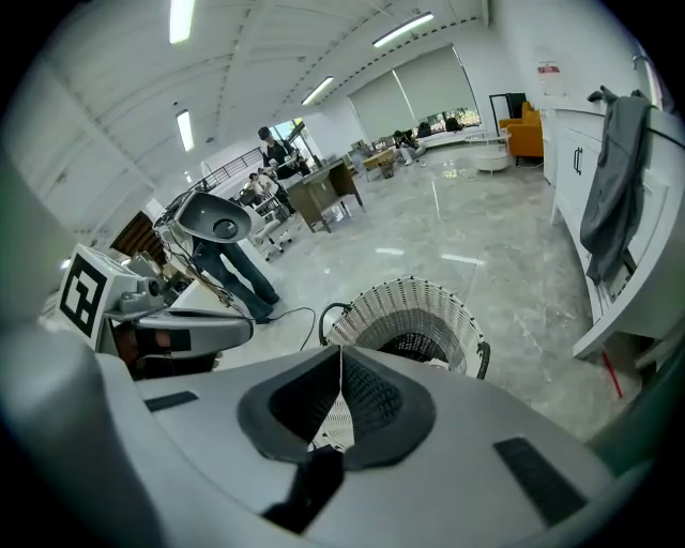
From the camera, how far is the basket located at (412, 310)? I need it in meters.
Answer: About 0.519 m from the camera.
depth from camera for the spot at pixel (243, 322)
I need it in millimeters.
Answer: It's roughly 130 mm from the lens.
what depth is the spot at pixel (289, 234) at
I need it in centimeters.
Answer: 294.6 cm from the camera.
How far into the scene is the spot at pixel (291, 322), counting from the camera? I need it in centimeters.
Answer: I'd estimate 115.6 cm.
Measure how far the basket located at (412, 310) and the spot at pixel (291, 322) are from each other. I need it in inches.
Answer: Around 36.5 in, point to point.
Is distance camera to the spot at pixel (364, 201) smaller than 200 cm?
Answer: No.
